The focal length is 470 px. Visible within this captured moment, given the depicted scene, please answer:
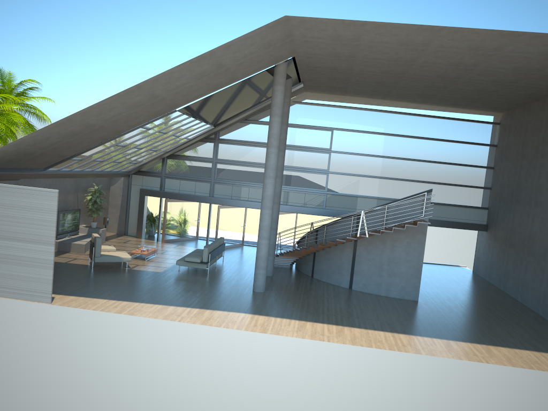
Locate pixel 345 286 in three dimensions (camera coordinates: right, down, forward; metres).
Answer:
(2.44, 2.75, 16.09)

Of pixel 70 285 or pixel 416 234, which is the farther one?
pixel 416 234

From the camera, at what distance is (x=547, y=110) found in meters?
16.2

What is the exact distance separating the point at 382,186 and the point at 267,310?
987 cm

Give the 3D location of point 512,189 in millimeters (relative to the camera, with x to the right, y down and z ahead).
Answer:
(9255, -613, 18422)

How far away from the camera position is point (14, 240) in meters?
11.4

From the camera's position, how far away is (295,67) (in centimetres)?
1521

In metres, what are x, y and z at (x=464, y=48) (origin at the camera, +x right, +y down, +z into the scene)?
(4.62, -3.80, 11.48)

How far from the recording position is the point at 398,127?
66.8 feet

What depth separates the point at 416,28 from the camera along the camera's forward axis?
10344mm

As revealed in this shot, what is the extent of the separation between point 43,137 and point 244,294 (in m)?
6.89

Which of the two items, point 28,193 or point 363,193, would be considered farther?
point 363,193

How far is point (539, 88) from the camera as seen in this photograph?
587 inches

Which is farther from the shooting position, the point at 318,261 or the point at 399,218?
the point at 318,261

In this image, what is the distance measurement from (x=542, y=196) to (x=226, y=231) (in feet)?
40.6

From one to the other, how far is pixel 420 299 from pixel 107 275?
10021 mm

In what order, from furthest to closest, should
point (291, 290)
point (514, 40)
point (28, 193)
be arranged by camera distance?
point (291, 290) > point (28, 193) > point (514, 40)

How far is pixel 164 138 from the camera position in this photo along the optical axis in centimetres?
1753

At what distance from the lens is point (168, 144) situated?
19088 mm

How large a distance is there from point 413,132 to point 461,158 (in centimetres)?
241

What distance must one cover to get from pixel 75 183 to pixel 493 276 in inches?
686

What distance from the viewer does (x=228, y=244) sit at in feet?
70.4

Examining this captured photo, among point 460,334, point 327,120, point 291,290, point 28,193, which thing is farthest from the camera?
point 327,120
